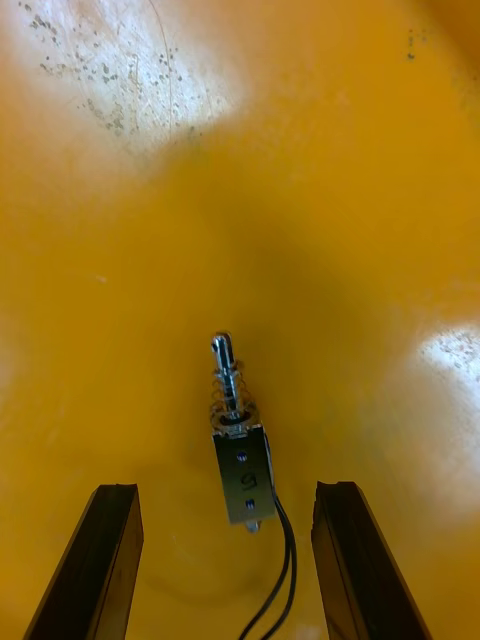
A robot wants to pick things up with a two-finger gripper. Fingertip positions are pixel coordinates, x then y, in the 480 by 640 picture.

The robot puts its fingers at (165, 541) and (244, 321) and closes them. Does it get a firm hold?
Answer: No

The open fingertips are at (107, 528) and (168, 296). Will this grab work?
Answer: No

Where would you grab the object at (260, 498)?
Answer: [[176, 444], [300, 421]]

